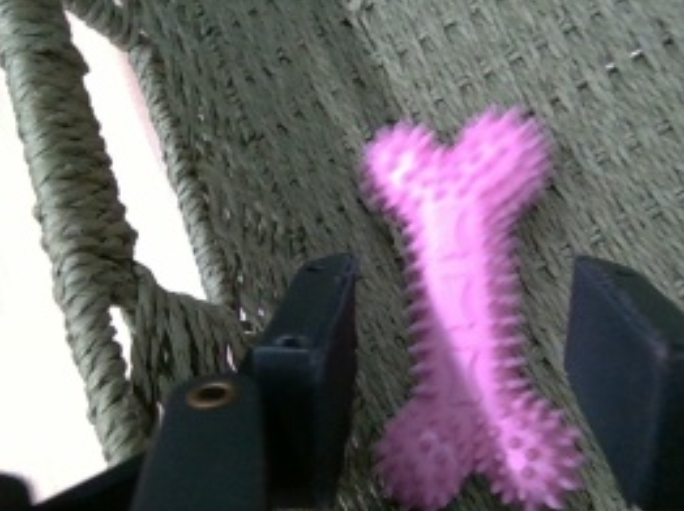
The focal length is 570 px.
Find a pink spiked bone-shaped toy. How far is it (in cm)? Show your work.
Pixel: (473, 426)
Opposite edges: (465, 130), (480, 474)
Size in pixels = √((480 − 465)² + (474 − 130)²) = 344 px
Real size ≈ 10.4 cm
Depth = focal length × real size / size in pixels = 570 × 10.4 / 344 = 17.2 cm
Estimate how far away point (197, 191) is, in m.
0.146
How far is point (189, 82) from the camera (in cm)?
18.0
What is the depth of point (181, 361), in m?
0.099
